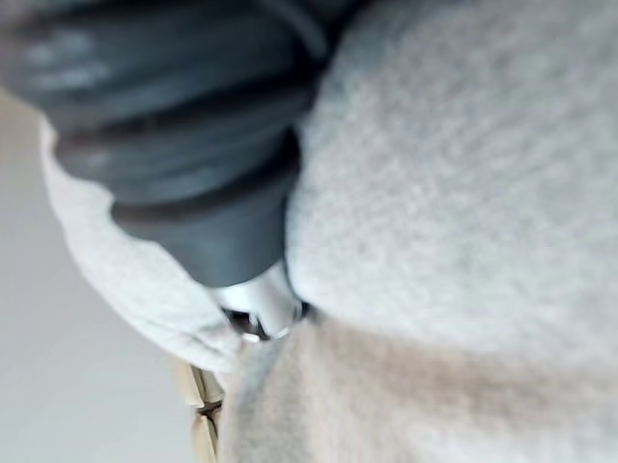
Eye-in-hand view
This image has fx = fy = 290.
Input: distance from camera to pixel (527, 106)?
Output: Roughly 4.0 cm.
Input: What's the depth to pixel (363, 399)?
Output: The depth is 6.2 cm.
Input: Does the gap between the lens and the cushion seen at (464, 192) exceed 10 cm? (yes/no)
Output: no
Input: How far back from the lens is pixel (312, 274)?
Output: Close to 7.0 cm.
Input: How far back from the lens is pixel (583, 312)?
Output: It's roughly 3.9 cm from the lens.
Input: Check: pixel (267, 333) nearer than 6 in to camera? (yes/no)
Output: yes
